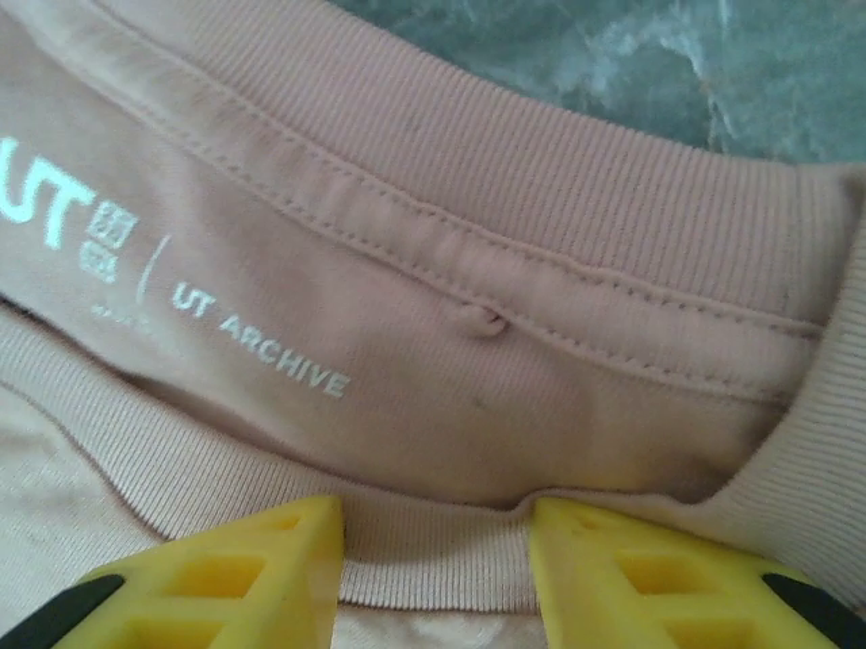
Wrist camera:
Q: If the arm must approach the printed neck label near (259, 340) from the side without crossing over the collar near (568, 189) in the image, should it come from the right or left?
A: Left.
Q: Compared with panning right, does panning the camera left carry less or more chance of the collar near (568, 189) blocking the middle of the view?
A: Less.
